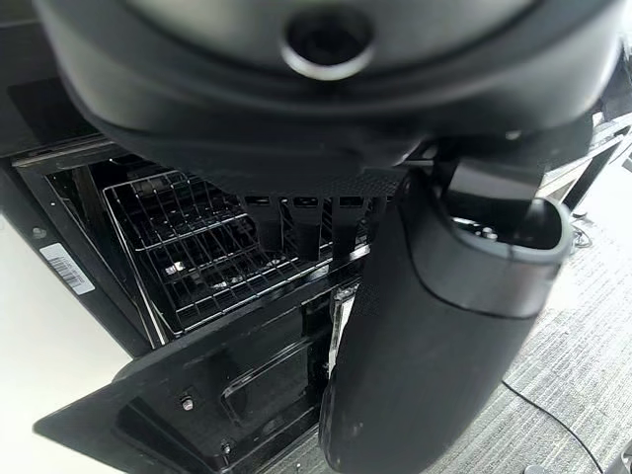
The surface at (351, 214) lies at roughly 13.1 cm from the camera.
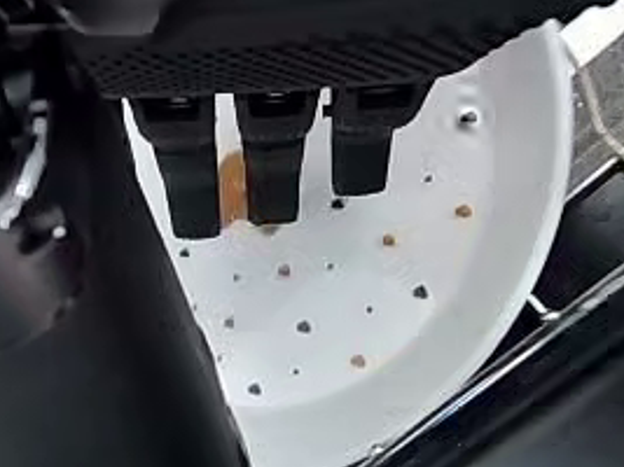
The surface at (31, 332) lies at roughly 6.1 cm from the camera.
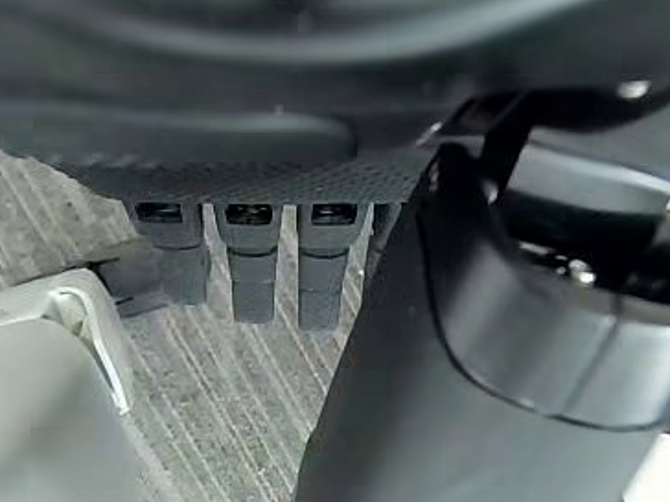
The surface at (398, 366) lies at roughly 6.8 cm from the camera.
